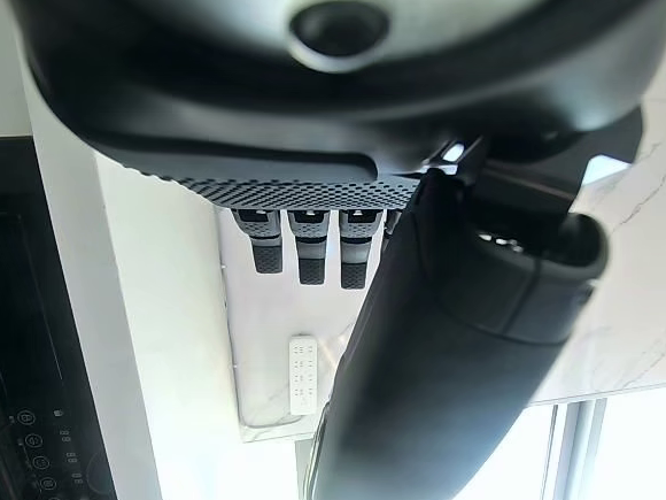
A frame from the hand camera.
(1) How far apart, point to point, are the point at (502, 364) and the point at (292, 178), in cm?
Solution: 5.2 cm.
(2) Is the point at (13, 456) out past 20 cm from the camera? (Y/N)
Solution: Y.
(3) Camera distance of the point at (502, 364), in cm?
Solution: 5.2 cm.
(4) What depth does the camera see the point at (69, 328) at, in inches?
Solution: 9.3 in.
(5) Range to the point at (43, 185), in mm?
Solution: 221 mm.
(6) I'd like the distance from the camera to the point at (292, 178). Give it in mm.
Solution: 75 mm.
